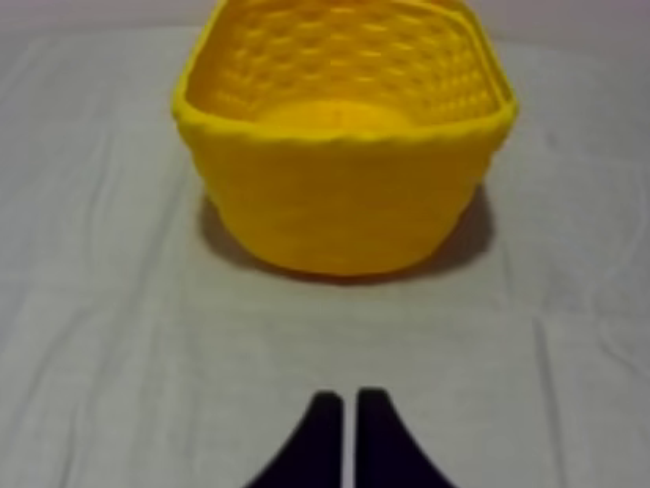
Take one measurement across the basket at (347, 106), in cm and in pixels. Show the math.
Physical span ~ 15.2 cm
Opposite edges: (184, 137), (504, 137)
Apparent span = 504 - 184 = 320 px
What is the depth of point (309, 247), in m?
0.317
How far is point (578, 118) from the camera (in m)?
0.471
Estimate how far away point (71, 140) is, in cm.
41.6
